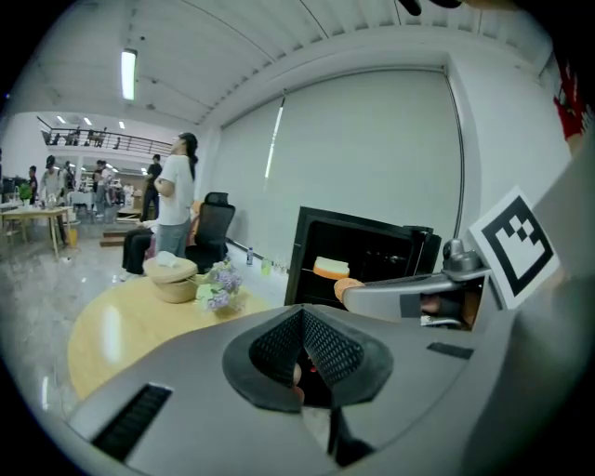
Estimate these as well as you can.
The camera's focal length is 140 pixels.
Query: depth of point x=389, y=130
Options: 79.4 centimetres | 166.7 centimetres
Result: 79.4 centimetres
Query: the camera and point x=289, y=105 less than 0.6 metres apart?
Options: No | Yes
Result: No
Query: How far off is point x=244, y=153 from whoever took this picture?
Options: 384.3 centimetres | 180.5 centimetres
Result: 180.5 centimetres
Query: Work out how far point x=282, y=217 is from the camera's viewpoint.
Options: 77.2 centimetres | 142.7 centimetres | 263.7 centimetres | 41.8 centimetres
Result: 142.7 centimetres
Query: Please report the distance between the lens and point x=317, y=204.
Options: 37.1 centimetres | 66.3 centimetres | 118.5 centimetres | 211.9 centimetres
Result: 118.5 centimetres
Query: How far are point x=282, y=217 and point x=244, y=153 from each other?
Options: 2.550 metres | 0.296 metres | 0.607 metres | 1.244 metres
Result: 1.244 metres
